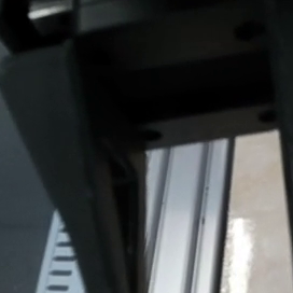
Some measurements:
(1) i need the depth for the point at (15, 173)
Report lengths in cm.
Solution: 44.5 cm
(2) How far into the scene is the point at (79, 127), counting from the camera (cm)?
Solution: 13.0 cm
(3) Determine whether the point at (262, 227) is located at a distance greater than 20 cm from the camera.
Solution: Yes
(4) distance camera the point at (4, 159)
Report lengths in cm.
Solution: 45.8 cm
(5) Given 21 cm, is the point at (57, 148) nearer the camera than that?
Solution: Yes
